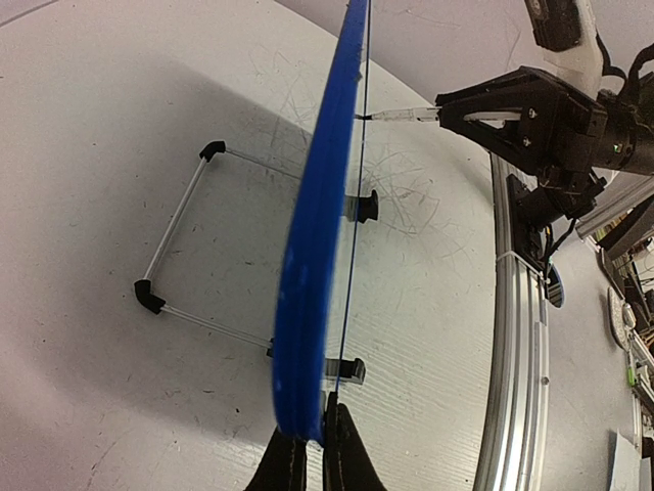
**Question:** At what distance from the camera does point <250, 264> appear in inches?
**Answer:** 10.5 inches

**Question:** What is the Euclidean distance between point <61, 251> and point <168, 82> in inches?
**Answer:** 8.4 inches

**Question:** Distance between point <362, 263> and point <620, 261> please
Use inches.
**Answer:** 40.4 inches

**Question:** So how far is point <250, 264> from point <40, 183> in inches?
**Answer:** 7.3 inches

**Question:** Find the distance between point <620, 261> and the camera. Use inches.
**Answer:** 31.5 inches

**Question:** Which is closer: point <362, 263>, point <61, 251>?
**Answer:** point <61, 251>

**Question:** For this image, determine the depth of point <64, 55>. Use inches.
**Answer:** 10.7 inches

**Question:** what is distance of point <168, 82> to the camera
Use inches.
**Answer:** 12.5 inches

